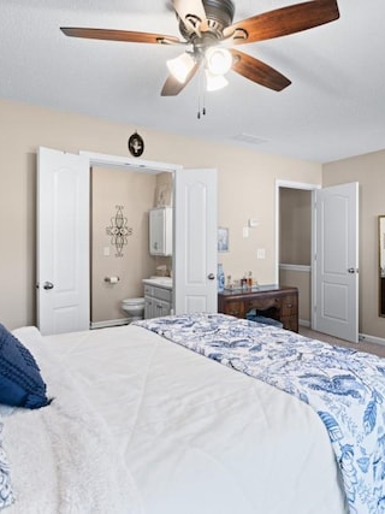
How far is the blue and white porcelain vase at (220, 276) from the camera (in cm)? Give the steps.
Edges: (220, 263), (220, 292)
Actual size ≈ 34.9 cm
Apparent size = 292 - 263 = 29 px
Focal length ≈ 370 px
Depth = focal length × actual size / apparent size = 370 × 34.9 / 29 = 445.3 cm
